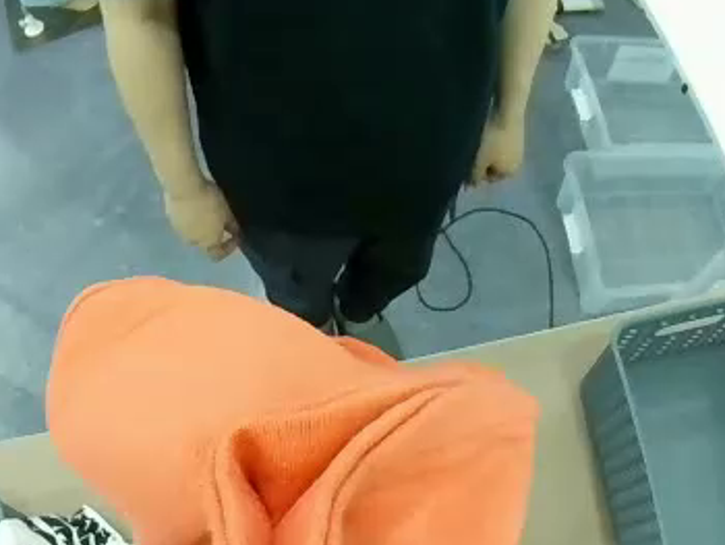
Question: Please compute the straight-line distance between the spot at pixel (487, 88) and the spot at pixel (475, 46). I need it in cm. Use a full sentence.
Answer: Taking depth into account, the spot at pixel (487, 88) and the spot at pixel (475, 46) are 9.3 cm apart.

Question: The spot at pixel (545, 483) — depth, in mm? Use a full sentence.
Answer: From the lens, the spot at pixel (545, 483) is about 696 mm away.

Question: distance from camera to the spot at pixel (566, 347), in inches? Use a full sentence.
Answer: Measured from the camera, the spot at pixel (566, 347) is 29.8 in away.

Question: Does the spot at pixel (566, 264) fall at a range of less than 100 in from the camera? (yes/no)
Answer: Yes

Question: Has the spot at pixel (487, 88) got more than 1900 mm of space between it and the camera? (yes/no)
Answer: No

